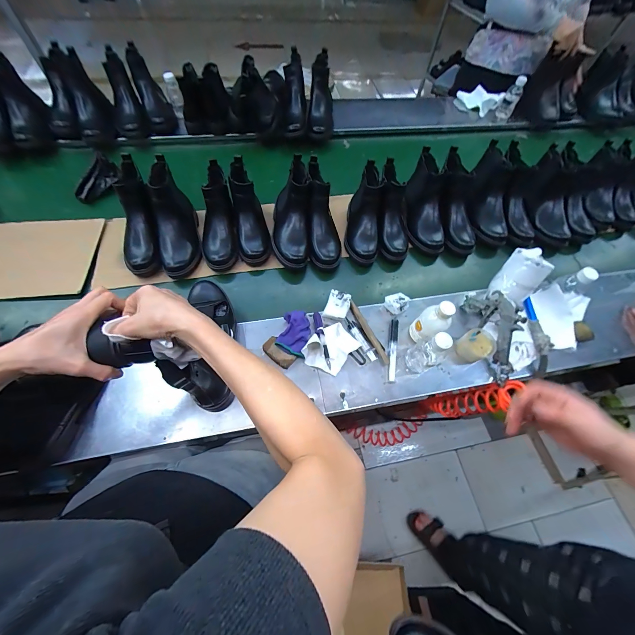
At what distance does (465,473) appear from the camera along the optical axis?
4.061ft

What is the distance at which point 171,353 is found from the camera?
0.35 m

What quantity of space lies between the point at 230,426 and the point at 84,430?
275 millimetres

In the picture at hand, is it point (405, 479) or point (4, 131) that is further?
point (405, 479)

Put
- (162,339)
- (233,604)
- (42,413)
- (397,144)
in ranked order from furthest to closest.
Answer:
(397,144) → (42,413) → (162,339) → (233,604)

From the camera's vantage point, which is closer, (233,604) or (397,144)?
(233,604)

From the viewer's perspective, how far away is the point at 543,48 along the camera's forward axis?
1143mm

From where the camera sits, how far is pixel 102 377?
348 millimetres

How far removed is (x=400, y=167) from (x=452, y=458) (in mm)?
1350

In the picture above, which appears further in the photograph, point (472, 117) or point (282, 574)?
point (472, 117)

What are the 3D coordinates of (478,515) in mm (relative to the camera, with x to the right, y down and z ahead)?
(655, 803, 1138)

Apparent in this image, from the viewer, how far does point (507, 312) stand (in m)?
0.61

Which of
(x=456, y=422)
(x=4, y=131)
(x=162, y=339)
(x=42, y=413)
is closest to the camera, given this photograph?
(x=162, y=339)

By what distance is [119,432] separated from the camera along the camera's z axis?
1.701ft

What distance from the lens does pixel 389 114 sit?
1.25 metres

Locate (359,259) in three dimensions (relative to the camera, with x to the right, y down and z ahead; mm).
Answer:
(117, -162, 783)

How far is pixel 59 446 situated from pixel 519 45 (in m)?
2.00

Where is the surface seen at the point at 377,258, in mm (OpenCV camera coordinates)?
(165, -161, 772)

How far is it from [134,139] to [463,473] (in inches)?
72.28

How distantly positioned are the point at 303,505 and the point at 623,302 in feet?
3.43

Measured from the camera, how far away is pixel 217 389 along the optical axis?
1.646 ft

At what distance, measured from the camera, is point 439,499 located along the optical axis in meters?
1.16

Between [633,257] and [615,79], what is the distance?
2.786ft
